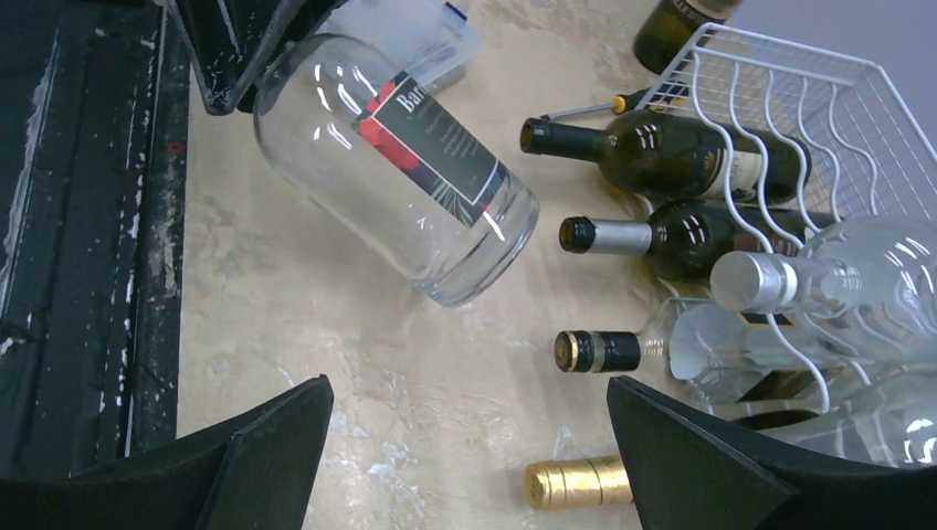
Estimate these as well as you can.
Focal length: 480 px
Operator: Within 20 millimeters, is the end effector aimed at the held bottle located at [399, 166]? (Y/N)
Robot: N.
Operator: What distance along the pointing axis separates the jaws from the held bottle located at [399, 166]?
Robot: Approximately 13.5 centimeters.
